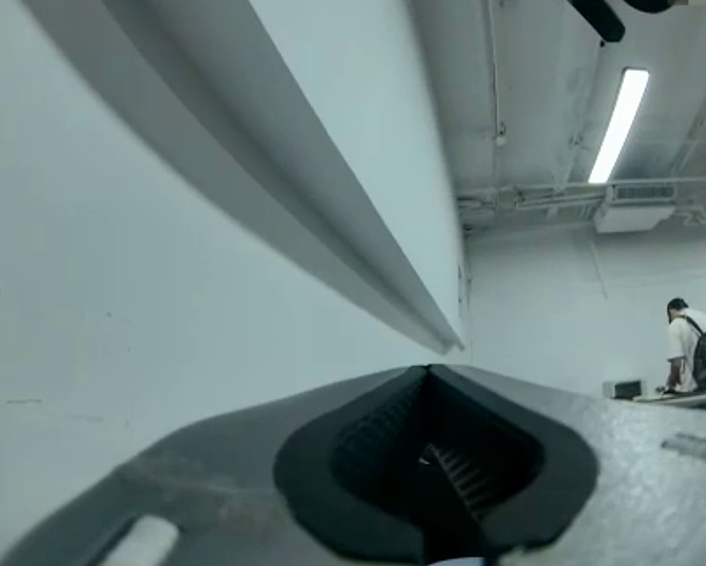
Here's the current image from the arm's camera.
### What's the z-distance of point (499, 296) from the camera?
It's about 294.0 centimeters away.

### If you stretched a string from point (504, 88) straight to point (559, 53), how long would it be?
That's roughly 54.2 centimeters.

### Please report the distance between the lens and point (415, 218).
That's 94.7 centimeters.

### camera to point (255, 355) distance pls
About 51.0 centimeters from the camera.

